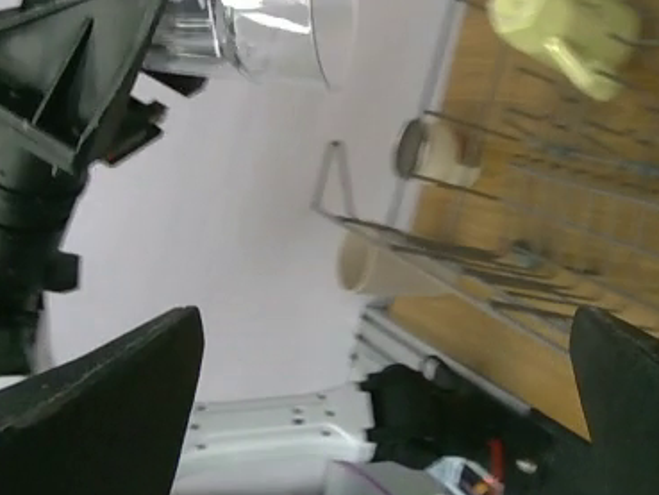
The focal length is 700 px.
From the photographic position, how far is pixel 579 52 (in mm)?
555

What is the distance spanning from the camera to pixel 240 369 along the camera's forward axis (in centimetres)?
95.5

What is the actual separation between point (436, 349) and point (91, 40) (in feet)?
2.15

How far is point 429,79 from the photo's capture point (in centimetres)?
96.5

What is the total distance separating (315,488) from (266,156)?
1.603 feet

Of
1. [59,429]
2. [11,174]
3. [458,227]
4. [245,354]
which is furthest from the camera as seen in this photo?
[245,354]

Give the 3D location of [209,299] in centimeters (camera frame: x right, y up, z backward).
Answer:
(-15.1, -6.4, -91.7)

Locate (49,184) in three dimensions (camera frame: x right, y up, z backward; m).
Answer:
(-0.135, 0.031, -0.348)

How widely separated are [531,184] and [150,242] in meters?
0.46

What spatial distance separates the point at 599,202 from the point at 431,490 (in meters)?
0.39

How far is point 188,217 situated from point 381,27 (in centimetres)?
35.9

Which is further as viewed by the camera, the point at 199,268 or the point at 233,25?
the point at 199,268

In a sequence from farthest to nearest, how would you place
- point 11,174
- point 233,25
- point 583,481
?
1. point 583,481
2. point 11,174
3. point 233,25

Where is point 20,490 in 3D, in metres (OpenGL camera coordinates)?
(-0.034, -0.027, -0.083)

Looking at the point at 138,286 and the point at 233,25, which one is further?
the point at 138,286

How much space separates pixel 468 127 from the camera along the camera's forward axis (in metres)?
0.86

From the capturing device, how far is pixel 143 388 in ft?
0.38

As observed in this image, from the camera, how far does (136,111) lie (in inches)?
14.11

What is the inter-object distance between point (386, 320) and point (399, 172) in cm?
23.2

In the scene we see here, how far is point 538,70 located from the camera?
75.0 centimetres

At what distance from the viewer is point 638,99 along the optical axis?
0.61 m

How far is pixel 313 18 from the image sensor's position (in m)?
0.27

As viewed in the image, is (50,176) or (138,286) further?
(138,286)
